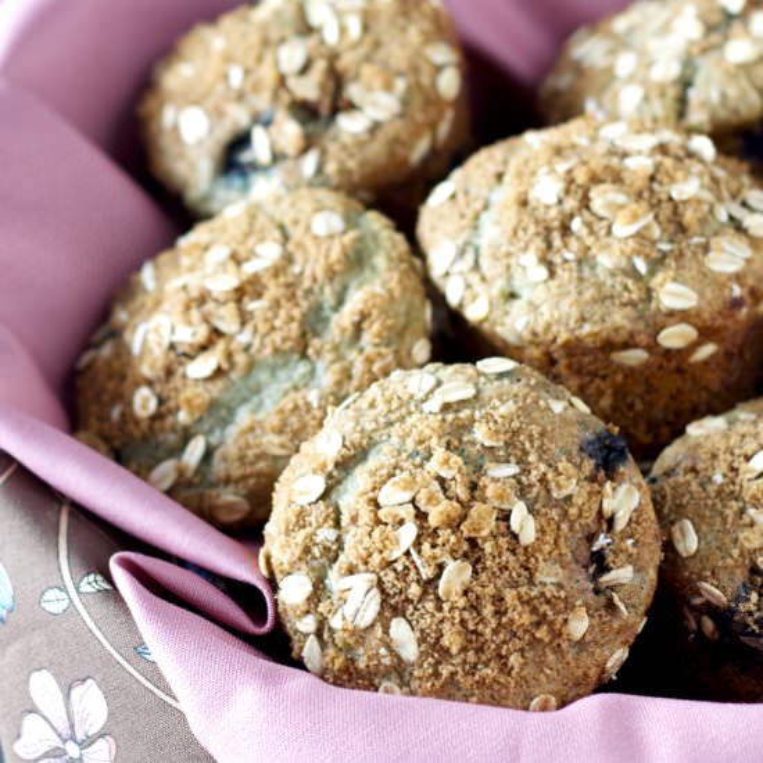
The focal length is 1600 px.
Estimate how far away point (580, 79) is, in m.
0.406
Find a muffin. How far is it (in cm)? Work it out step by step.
Position in the image: (464, 541)
Opposite edges: (267, 530), (658, 552)
Span in the image = √((658 − 267)² + (552 − 530)²) = 392 px
Real span ≈ 7.3 cm
Distance = focal length × real span ÷ span in the image = 1600 × 7.3 ÷ 392 = 29.8 cm
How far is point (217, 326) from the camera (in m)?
0.344
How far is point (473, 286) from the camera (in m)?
0.343
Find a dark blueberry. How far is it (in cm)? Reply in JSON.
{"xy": [605, 451], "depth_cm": 30.7}
